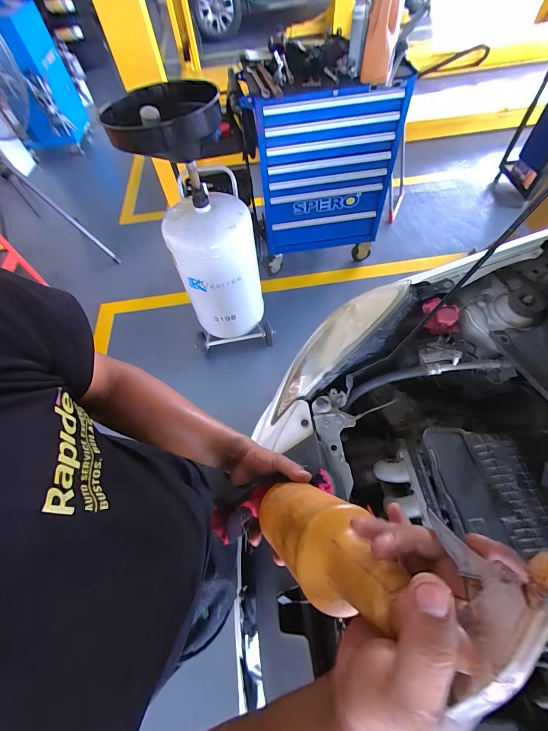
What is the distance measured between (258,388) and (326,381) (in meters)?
1.04

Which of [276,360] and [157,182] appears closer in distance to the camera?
[276,360]

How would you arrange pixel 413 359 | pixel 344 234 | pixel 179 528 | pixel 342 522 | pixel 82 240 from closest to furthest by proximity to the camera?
pixel 342 522
pixel 179 528
pixel 413 359
pixel 344 234
pixel 82 240

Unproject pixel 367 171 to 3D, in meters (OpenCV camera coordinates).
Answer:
(0.452, -0.931, 1.471)

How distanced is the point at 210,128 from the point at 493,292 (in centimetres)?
103.9

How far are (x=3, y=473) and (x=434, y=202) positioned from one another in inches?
103.98

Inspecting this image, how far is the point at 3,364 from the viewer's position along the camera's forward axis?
200mm

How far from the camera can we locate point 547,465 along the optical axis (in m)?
0.99

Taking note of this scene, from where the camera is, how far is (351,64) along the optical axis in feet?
3.70

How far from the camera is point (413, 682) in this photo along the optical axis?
0.14 meters

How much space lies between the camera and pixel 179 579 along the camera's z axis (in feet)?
1.14

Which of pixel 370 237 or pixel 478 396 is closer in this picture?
pixel 478 396

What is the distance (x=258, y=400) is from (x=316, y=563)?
1548mm

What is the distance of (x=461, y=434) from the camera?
62.3cm

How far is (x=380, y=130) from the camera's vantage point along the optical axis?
1.30m

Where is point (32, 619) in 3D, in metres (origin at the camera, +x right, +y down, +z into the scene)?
(-0.146, 0.153, 0.185)

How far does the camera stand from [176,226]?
4.149 feet

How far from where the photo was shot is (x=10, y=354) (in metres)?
0.21

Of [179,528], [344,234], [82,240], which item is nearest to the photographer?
[179,528]

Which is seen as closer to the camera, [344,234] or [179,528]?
[179,528]

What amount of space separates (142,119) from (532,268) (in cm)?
130.7

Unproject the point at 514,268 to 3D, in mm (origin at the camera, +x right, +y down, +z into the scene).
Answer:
(626, -253, 796)

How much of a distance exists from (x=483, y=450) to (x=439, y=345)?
0.27 metres
